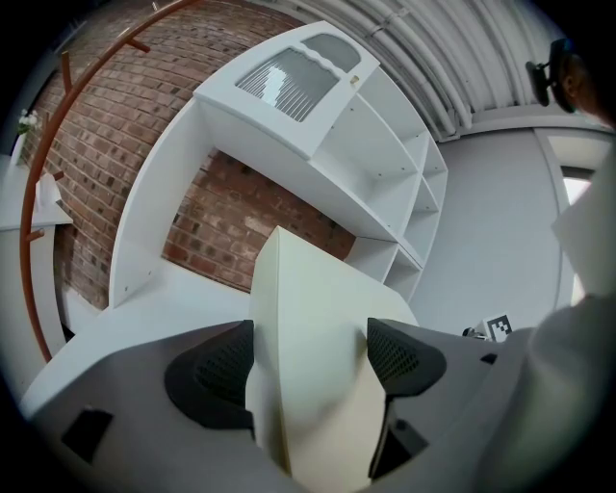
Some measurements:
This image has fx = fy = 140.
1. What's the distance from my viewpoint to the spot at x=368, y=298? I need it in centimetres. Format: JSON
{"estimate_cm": 12.2}
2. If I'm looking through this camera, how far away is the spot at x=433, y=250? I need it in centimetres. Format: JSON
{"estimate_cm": 84.0}
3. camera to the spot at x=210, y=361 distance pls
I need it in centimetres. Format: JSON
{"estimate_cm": 4.3}
